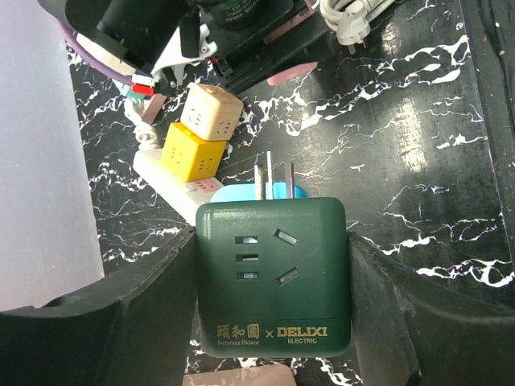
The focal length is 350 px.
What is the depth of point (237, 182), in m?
0.501
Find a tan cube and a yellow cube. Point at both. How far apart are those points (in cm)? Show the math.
Tan cube: pixel (212, 112), depth ≈ 44.0 cm
Yellow cube: pixel (192, 154), depth ≈ 45.5 cm
Offset in the image plane ≈ 5.8 cm
Depth offset = 45.5 − 44.0 = 1.5 cm
Distance = √(offset in the image plane² + depth offset²) = √(5.8² + 1.5²) = 6.0 cm
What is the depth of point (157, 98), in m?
0.549
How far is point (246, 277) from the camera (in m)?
0.122
